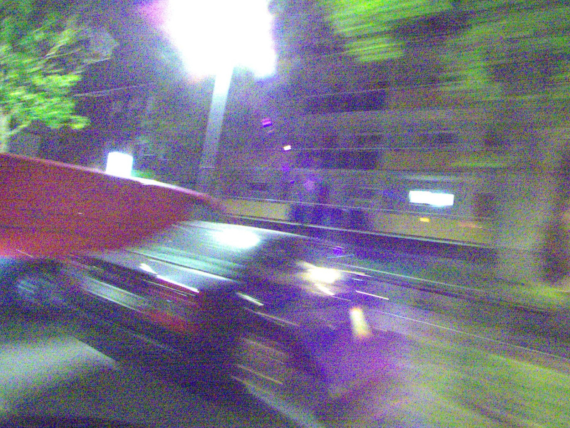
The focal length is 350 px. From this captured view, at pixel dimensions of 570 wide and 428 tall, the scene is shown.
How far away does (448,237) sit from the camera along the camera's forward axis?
14.1 metres

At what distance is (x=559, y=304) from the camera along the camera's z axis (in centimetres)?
744

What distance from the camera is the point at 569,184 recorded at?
9.99 metres

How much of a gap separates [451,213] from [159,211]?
44.6ft

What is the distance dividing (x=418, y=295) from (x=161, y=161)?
19.4m

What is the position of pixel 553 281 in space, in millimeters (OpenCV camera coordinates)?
(7992, 1925, 9887)

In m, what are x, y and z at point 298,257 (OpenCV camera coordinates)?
(0.17, 0.49, 4.07)

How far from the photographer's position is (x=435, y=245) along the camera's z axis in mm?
15497

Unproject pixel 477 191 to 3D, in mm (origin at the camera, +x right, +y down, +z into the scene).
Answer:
(8373, -957, 14785)

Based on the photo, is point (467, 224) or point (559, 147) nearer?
point (559, 147)

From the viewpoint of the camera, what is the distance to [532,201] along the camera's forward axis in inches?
453

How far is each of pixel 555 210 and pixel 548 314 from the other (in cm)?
420

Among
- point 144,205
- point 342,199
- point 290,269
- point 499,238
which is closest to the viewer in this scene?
point 499,238

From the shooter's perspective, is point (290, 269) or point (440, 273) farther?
point (440, 273)

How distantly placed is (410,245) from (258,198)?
27.9 feet

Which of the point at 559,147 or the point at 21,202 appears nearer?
the point at 559,147

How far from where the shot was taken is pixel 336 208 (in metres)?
18.5

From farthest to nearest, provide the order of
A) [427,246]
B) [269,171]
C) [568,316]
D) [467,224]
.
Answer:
[269,171]
[427,246]
[467,224]
[568,316]

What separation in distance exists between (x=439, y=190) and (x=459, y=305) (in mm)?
8490

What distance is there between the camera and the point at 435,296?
8.76 metres

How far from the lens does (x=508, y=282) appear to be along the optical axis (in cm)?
285

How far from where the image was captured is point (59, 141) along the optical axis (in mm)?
36029

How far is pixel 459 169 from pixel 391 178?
3.31 m
